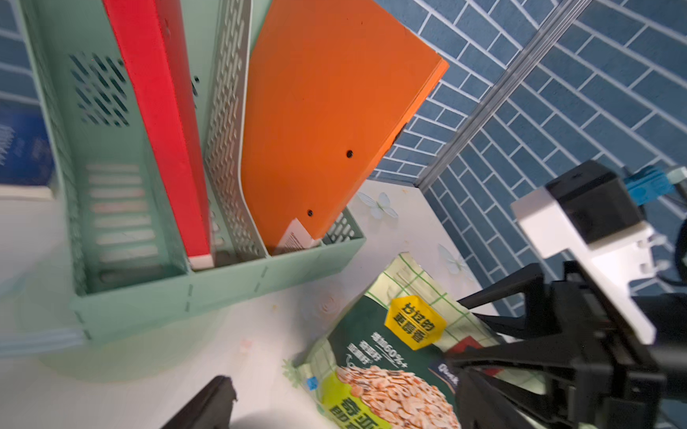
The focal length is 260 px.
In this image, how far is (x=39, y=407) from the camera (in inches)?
8.39

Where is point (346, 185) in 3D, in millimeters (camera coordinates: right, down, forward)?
(4, -29, 302)

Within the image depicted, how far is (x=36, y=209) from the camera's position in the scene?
304mm

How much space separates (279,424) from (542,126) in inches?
28.76

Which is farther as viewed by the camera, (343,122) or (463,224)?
(463,224)

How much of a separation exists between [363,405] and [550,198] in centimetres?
23.1

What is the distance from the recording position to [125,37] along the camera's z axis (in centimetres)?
12.6

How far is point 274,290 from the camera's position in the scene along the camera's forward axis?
37.3 cm

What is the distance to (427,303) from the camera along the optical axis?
0.680 ft

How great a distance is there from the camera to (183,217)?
0.217m

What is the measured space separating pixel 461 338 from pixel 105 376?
1.063 ft

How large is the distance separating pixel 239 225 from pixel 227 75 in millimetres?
174

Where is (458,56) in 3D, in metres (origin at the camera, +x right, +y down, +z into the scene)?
(0.242, -0.309, 0.569)

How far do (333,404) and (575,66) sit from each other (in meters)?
0.741

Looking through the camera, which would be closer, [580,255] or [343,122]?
[580,255]

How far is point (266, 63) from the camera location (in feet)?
1.151

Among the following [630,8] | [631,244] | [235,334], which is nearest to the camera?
[631,244]

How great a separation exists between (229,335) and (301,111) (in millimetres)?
267

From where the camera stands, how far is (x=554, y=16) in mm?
569

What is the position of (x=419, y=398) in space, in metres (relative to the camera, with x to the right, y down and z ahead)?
(0.068, 0.154, 0.228)

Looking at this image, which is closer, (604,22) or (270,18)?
(270,18)

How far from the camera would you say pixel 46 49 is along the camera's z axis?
0.933ft

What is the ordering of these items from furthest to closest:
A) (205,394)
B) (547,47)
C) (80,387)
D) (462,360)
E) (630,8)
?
1. (547,47)
2. (630,8)
3. (80,387)
4. (462,360)
5. (205,394)
